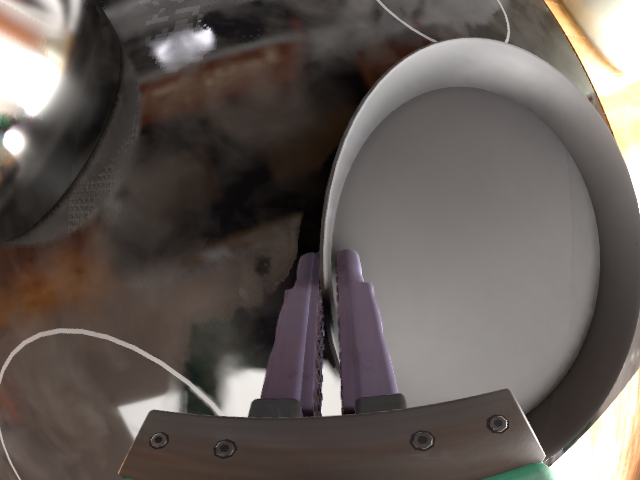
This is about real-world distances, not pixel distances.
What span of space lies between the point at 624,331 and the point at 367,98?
0.283m

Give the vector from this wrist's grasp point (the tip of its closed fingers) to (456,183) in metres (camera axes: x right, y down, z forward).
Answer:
(0.084, -0.050, 0.027)

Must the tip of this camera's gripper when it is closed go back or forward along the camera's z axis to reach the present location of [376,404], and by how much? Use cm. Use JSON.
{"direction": "back", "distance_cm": 10.0}

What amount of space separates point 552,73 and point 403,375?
243 mm

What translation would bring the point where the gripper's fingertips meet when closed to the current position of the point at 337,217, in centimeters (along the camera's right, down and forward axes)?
(0.5, -2.6, 1.1)

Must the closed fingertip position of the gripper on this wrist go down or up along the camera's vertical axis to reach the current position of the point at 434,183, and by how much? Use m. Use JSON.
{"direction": "up", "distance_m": 0.049}

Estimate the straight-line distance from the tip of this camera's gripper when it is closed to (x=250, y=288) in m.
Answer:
0.046

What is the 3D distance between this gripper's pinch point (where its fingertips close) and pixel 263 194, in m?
0.055

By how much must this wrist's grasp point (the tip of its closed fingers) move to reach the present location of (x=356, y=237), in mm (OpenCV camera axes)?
(15, -15, 12)

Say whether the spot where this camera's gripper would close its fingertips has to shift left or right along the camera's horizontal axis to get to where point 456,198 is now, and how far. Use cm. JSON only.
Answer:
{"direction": "right", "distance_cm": 8.3}

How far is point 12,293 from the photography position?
143mm

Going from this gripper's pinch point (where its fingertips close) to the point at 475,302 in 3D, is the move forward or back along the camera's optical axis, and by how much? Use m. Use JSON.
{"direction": "forward", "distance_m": 0.023}

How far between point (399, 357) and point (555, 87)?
23.5 centimetres

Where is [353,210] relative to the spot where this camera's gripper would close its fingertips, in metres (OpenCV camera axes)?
(0.014, -0.030, 0.013)

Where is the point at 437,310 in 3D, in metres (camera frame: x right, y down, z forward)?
(0.072, 0.043, 0.185)

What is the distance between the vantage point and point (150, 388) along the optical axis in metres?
0.157

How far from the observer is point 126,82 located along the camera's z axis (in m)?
0.167

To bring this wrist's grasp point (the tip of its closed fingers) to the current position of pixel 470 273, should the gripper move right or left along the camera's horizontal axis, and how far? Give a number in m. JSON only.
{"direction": "right", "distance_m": 0.092}

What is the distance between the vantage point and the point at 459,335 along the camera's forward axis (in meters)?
0.187

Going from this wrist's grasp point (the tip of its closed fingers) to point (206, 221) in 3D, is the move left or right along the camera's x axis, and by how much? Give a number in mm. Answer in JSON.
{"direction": "left", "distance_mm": 69}
